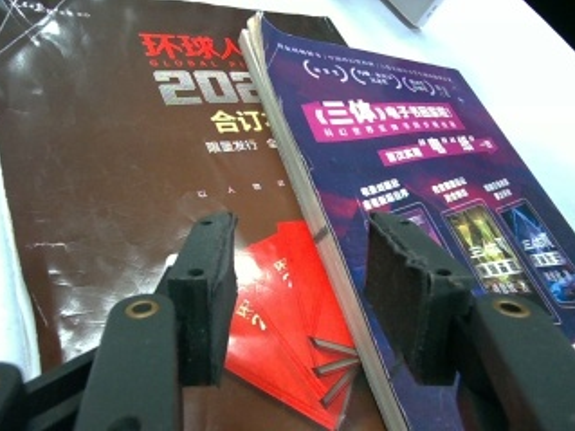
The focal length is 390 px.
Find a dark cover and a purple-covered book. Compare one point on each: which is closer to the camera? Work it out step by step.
Dark cover: at (136, 143), depth ≈ 16.1 cm
Purple-covered book: at (393, 143), depth ≈ 21.3 cm
Compare the depths: 16.1 < 21.3
Closer to the camera: dark cover
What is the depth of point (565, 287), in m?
0.204
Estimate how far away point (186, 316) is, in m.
0.074
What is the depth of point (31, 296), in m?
0.117
